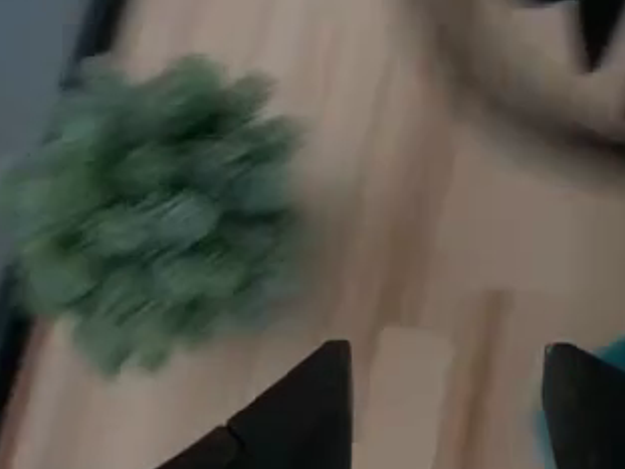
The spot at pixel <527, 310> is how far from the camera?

0.299 m

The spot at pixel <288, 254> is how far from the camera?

0.302 m

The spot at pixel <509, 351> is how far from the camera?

0.298 m

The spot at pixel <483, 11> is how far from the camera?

0.358 m

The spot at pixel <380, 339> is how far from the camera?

0.329 m

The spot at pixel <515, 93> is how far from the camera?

0.335 m

